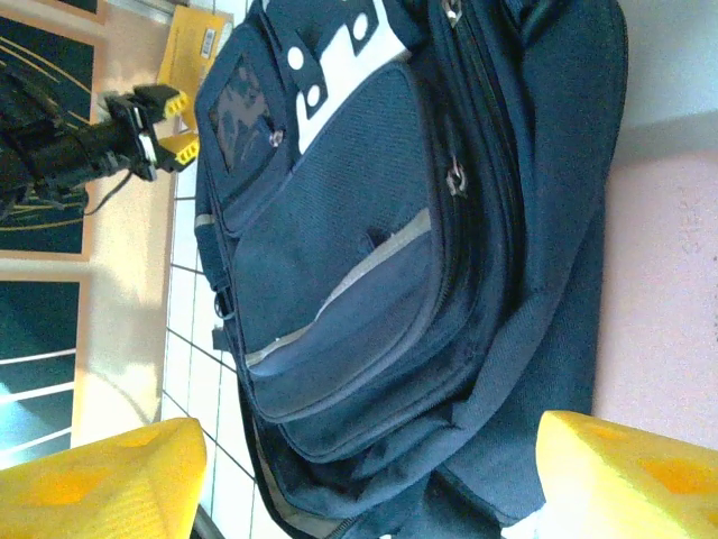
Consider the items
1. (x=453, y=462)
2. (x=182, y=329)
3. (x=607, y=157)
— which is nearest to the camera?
(x=607, y=157)

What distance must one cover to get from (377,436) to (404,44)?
0.200m

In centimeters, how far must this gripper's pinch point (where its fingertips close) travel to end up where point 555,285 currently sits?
9.7

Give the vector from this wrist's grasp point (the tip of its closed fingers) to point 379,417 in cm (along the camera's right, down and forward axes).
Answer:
(0.8, 3.2, 11.4)

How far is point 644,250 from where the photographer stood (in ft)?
0.564

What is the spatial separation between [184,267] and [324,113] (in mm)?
422

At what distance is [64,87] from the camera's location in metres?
0.629

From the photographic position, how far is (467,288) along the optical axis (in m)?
0.176

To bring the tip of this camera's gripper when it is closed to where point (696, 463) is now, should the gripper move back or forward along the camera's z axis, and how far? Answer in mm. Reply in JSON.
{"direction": "back", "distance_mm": 25}

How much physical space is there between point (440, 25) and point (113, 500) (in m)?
0.220

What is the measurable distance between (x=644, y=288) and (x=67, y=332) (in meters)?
0.754

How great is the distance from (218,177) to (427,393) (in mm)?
315

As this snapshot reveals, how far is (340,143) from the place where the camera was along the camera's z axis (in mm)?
251

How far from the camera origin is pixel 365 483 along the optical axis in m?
0.225

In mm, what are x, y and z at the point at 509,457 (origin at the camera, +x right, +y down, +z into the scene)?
(64, 77, 186)

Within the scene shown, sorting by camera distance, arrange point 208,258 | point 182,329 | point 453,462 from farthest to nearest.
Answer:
point 182,329 → point 208,258 → point 453,462

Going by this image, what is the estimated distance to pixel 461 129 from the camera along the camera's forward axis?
0.620ft

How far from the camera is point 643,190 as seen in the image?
0.174 metres

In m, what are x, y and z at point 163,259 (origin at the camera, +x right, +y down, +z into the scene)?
(-0.329, -0.024, 0.744)

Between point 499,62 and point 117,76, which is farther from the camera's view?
point 117,76

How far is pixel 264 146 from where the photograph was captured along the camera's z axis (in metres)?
0.371

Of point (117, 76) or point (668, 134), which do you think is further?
point (117, 76)

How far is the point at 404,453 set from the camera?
19.8 cm

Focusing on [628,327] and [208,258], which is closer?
[628,327]

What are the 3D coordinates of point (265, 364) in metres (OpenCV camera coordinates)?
(-0.066, 0.063, 0.312)

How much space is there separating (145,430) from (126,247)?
70.9 centimetres

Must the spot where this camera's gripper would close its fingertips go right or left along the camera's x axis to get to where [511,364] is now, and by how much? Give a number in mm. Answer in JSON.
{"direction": "right", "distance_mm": 54}
